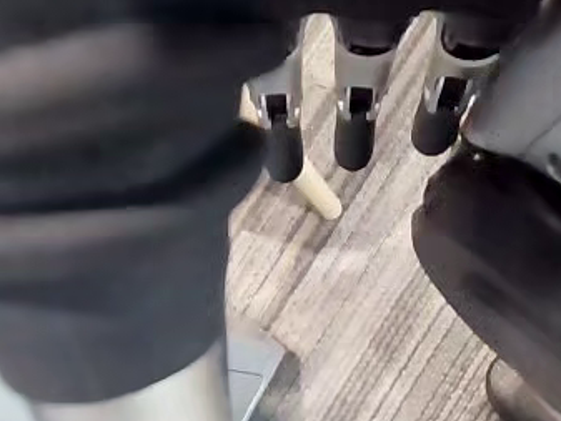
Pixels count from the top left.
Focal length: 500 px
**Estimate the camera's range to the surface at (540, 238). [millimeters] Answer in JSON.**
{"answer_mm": 134}

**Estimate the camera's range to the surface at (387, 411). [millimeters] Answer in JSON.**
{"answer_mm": 442}

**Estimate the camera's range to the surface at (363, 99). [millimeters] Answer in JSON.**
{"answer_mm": 154}

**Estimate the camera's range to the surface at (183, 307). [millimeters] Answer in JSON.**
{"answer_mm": 66}

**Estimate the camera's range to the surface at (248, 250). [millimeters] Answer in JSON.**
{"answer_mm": 570}

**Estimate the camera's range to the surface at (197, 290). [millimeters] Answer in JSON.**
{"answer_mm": 67}

